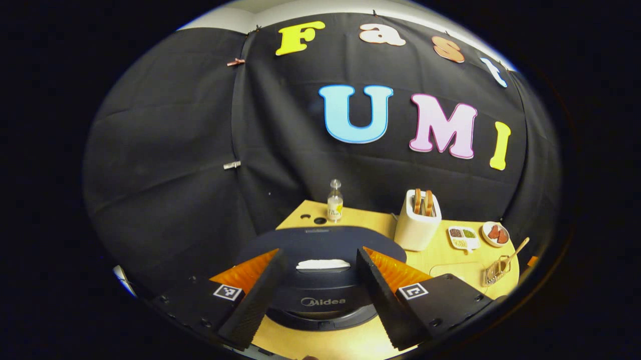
**Question:** Is pixel (423, 115) more than 100cm from where the picture was taken?
A) No
B) Yes
**Answer:** A

**Question:** Which of pixel (212, 155) and pixel (418, 110) is at the front, depth-wise?
A) pixel (418, 110)
B) pixel (212, 155)
**Answer:** A

**Question:** Pixel (423, 115) to pixel (427, 154), how far?
A) 9.2cm
B) 42.2cm
C) 90.3cm
D) 19.7cm
**Answer:** D

**Question:** Tell me the distance from the camera to pixel (241, 76).
A) 43.0cm
B) 27.6cm
C) 66.9cm
**Answer:** C

**Question:** How far do you reckon pixel (276, 201) is from pixel (241, 76)?
A) 91.6cm
B) 154.6cm
**Answer:** A

**Question:** What is the distance between the camera and pixel (421, 133)?
A) 37.2cm
B) 55.9cm
**Answer:** B

**Question:** Pixel (276, 201) farther than pixel (427, 154) by?
A) 32.5cm
B) 9.0cm
C) 17.1cm
D) 61.6cm
**Answer:** A

**Question:** Find the real distance, not the image one, between pixel (418, 110) and pixel (421, 133).
A) 52.1cm
B) 12.0cm
C) 25.0cm
D) 5.7cm
**Answer:** B

